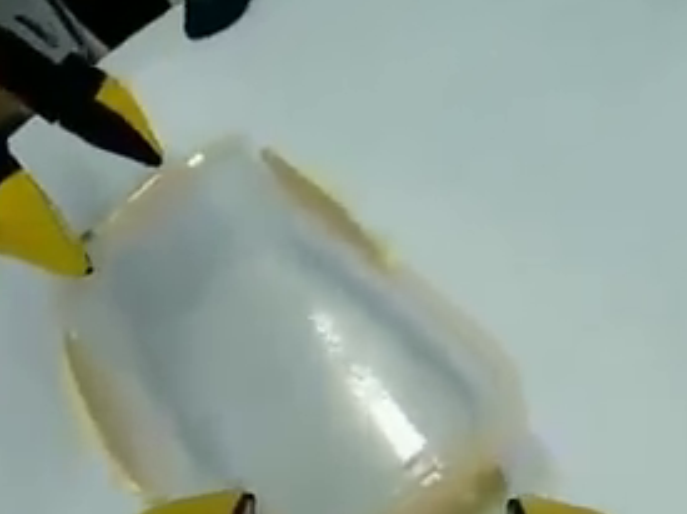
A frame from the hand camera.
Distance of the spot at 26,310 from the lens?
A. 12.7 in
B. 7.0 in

A. 12.7 in

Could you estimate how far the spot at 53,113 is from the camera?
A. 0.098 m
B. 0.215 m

B. 0.215 m

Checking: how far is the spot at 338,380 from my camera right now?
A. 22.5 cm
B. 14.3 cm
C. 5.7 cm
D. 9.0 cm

A. 22.5 cm

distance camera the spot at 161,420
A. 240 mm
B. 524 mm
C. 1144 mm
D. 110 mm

A. 240 mm

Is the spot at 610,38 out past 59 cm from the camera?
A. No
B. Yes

A. No

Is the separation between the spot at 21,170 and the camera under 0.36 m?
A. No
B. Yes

B. Yes

